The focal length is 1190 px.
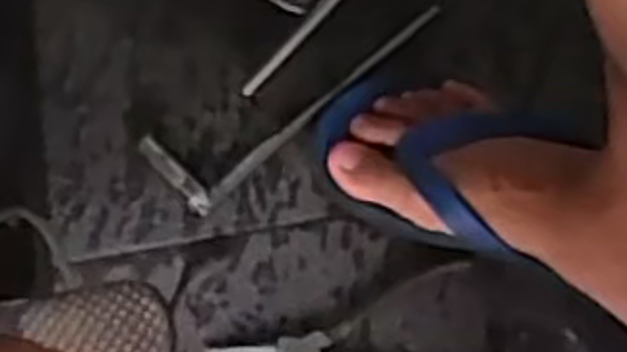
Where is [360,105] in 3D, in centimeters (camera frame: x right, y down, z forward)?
(2.9, -4.4, 74.4)

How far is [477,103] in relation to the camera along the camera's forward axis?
0.72 metres

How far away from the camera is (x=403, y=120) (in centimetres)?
71.1

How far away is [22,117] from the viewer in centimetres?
72.1

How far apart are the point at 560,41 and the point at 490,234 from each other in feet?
0.49

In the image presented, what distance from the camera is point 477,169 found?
66.9 centimetres

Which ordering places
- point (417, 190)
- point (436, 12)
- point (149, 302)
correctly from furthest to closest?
1. point (436, 12)
2. point (417, 190)
3. point (149, 302)

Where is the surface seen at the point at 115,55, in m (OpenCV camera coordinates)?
(-0.126, -0.077, 0.750)

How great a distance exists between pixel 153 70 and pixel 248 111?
67 mm

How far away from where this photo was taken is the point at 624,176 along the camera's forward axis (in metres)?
0.60

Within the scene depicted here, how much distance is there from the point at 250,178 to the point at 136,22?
128 mm

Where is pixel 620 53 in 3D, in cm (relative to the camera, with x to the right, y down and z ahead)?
(12.8, -5.1, 50.5)

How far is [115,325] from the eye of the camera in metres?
0.41

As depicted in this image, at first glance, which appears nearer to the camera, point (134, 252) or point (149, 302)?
point (149, 302)

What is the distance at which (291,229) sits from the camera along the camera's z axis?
2.354 feet

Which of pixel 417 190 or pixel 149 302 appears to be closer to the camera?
pixel 149 302

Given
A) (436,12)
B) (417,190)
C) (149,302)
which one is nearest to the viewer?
(149,302)

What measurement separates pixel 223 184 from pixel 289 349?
4.16 inches

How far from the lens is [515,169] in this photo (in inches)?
25.96

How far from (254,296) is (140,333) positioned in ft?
0.96

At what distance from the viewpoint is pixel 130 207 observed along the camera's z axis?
715 mm

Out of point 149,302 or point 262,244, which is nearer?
point 149,302

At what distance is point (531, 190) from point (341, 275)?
5.01 inches
